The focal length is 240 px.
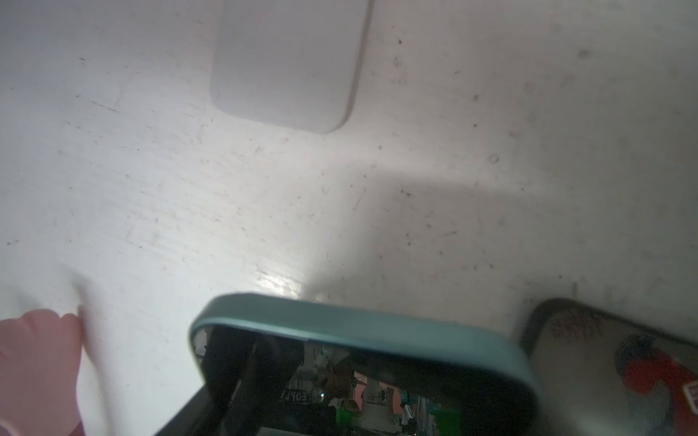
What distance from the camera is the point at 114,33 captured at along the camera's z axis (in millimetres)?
130

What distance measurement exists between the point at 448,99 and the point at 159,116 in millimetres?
143

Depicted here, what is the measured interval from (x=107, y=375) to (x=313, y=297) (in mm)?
135

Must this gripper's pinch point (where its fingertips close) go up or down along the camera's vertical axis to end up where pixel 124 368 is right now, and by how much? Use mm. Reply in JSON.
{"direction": "down", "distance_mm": 32}

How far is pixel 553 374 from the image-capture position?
3.82 inches

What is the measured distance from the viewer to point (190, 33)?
12.3 cm

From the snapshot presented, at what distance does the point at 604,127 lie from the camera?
9.5 cm

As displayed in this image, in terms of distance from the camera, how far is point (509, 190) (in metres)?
0.10

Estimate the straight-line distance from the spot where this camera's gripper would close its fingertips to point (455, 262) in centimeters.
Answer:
5.8

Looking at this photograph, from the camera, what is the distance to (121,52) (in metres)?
0.13

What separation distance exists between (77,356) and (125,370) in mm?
27

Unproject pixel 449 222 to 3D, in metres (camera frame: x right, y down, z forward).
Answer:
(0.044, 0.003, 0.106)

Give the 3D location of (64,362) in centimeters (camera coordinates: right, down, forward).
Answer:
(-15.1, 7.4, 13.0)

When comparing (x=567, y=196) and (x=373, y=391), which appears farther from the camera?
(x=567, y=196)

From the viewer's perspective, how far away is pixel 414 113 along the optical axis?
0.349 feet

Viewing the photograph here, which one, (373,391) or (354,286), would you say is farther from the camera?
(354,286)

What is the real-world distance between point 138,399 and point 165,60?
17.5cm

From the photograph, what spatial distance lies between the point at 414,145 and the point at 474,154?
0.03m

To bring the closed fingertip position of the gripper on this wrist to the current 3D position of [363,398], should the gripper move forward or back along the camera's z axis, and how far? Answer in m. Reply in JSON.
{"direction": "back", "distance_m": 0.024}

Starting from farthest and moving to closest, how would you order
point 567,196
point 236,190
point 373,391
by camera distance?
1. point 236,190
2. point 567,196
3. point 373,391

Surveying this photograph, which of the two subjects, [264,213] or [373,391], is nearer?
[373,391]

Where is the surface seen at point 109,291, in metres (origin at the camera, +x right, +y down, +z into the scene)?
(-0.135, 0.041, 0.138)

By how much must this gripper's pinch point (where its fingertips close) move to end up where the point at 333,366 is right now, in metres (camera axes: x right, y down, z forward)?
(-0.002, -0.016, -0.036)

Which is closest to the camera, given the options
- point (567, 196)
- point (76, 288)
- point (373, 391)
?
point (373, 391)

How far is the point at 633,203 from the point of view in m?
0.09

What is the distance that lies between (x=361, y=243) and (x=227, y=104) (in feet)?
0.29

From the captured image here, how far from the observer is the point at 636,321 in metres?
0.10
